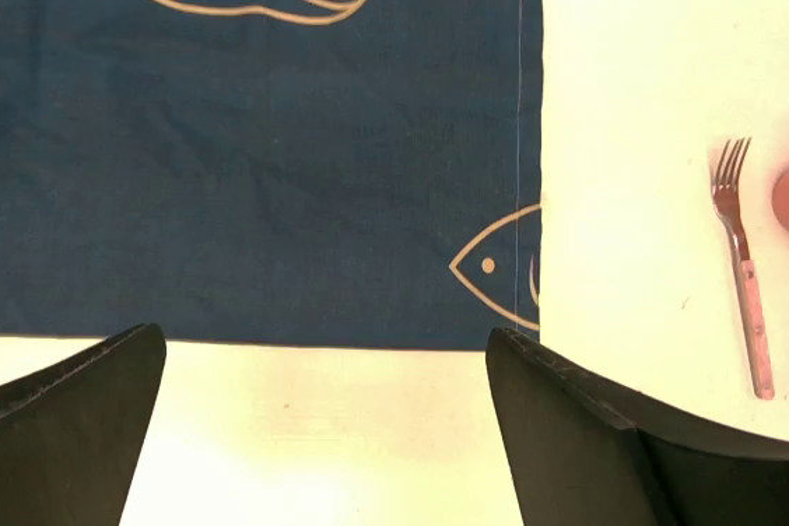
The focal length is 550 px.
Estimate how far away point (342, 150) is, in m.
0.403
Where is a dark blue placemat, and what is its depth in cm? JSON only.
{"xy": [256, 136], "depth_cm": 39.5}
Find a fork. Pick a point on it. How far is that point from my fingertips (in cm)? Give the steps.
Where the fingertips would meet: pixel (325, 337), depth ≈ 14.9 cm
Fork: pixel (725, 181), depth ≈ 44.6 cm
Forward = object depth - fingertip depth = 44.6 - 14.9 = 29.7 cm
Right of the fingertips ≈ 31.9 cm
Down from the fingertips ≈ -9.4 cm
Distance = √(forward² + right² + down²) = √(29.7² + 31.9² + (-9.4)²) = 44.6 cm
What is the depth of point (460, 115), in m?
0.416
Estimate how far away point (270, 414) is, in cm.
39.1
